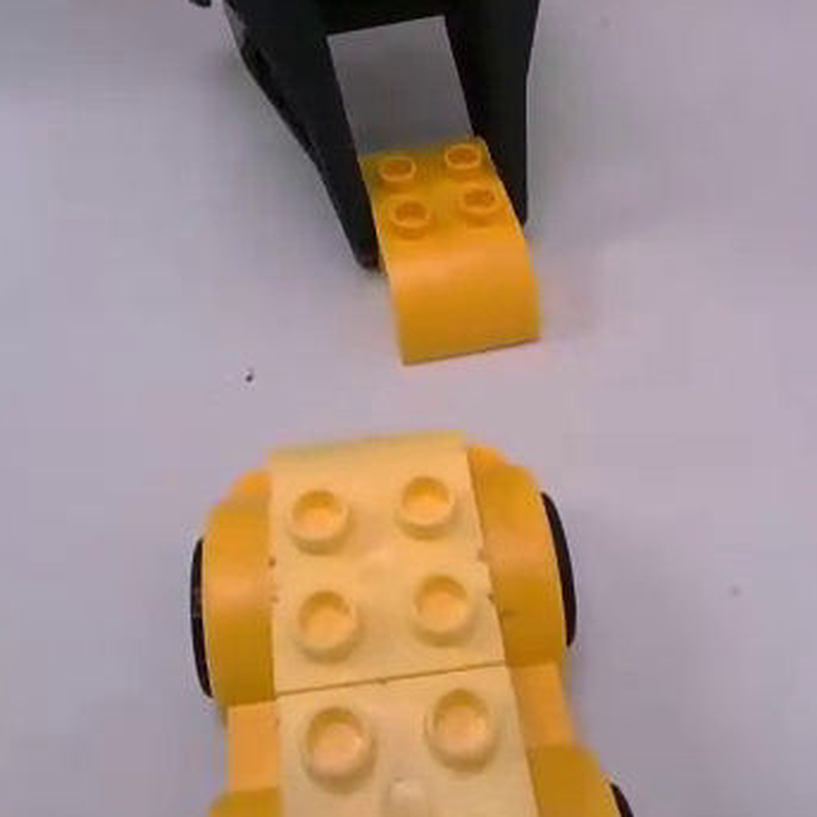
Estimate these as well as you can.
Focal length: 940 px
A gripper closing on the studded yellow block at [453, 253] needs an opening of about 1.3 in.
